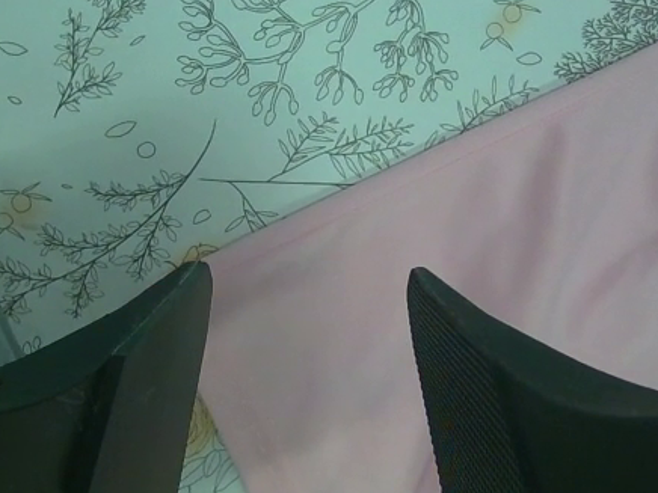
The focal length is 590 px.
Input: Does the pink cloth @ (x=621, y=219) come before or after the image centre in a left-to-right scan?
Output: after
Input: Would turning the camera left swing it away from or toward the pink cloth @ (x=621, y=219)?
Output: away from
